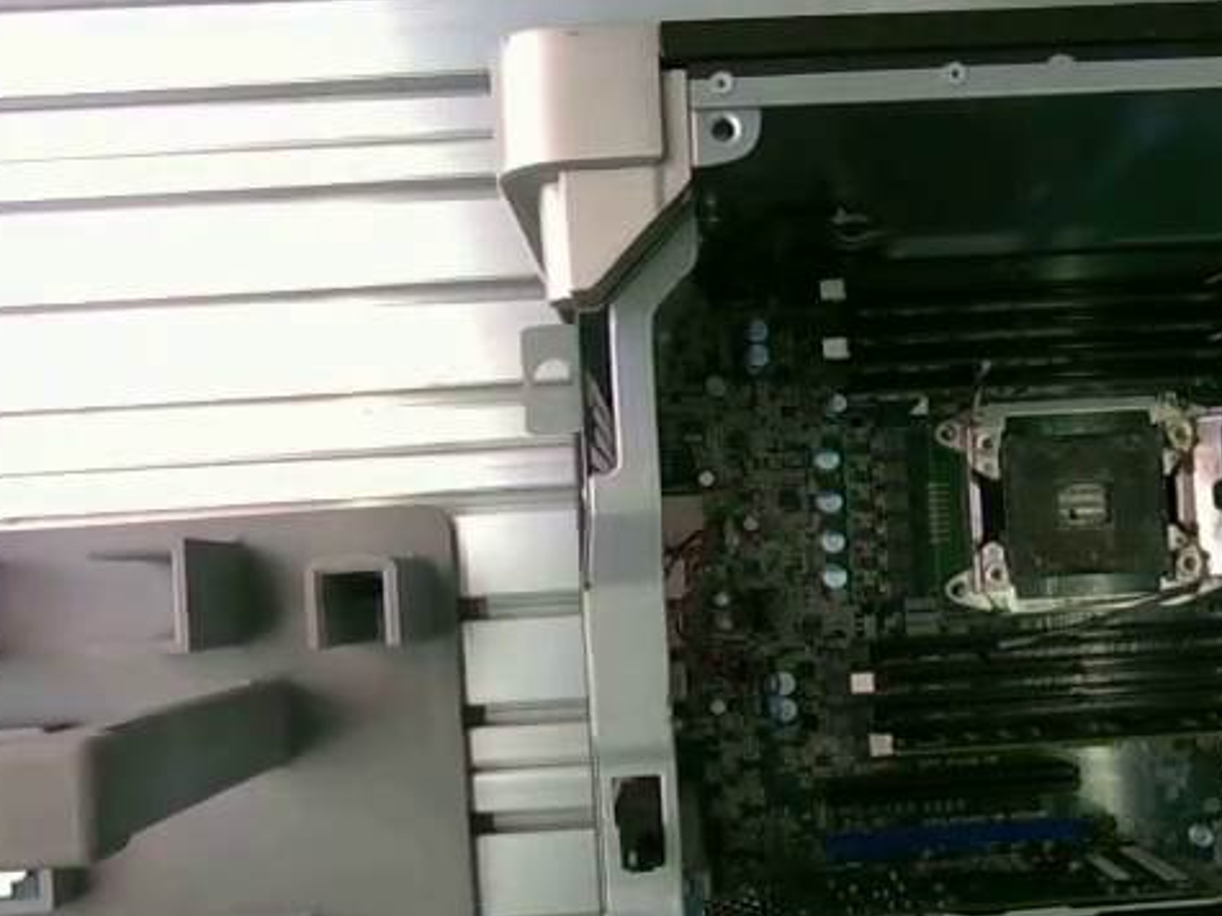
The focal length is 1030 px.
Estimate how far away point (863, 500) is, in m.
0.363
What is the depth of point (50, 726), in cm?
36.8
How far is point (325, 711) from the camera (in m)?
0.372
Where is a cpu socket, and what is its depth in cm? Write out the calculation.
Position in the image: (1094, 492)
Edges: (972, 510), (1213, 497)
Size in the image = √((1213 - 972)² + (510 - 497)²) = 241 px
Physical size ≈ 8.4 cm
Depth = focal length × physical size / size in the image = 1030 × 8.4 / 241 = 35.9 cm
